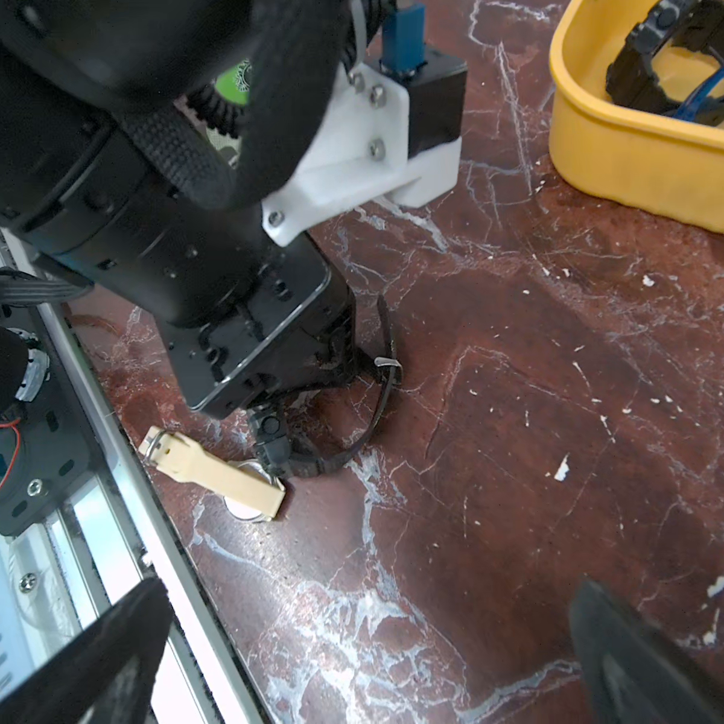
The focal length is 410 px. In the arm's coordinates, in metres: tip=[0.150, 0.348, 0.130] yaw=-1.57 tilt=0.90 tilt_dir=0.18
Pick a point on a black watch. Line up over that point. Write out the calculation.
Black watch: pixel (703, 26)
Going straight down, the gripper lands at: (420, 577)
Gap right in the picture ≈ 0.186 m
Gap up in the picture ≈ 0.285 m
Picture right, in the arm's axes = (cos(yaw), sin(yaw)) = (cos(-1.57), sin(-1.57)) = (0.001, -1.000)
Picture up, in the arm's axes = (-sin(yaw), cos(yaw)) = (1.000, 0.001)
Move = gap right × picture right + gap up × picture up = 0.186 × (0.001, -1.000) + 0.285 × (1.000, 0.001) = (0.285, -0.186) m
Goal = tip + move = (0.150, 0.348) + (0.285, -0.186) = (0.435, 0.162) m
Length of the move = √(0.285² + (-0.186)²) = 0.340 m
Lined up before moving (within 0.02 m)? 0.340 ≥ 0.02, so no
